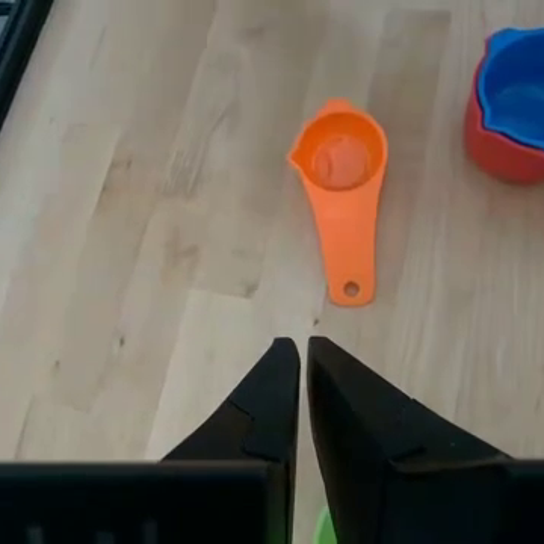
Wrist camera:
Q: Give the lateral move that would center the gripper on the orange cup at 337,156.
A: right: 45 millimeters
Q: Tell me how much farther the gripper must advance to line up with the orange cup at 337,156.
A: 266 millimeters
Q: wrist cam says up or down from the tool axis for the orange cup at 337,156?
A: up
